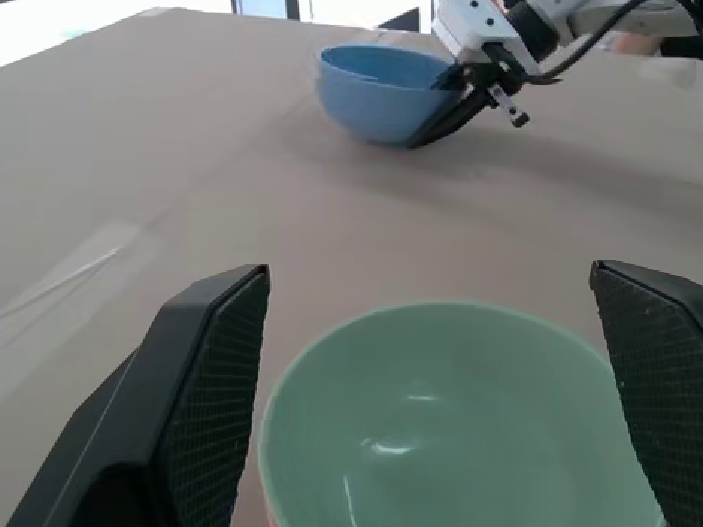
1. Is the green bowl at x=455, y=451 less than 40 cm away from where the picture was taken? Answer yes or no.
Yes
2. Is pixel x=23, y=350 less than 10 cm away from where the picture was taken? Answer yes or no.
No
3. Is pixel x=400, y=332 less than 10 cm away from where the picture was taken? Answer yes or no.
No
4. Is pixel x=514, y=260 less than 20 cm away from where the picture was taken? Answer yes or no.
No
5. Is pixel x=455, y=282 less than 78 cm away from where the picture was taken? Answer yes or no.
Yes
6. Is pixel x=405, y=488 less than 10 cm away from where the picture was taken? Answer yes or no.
No
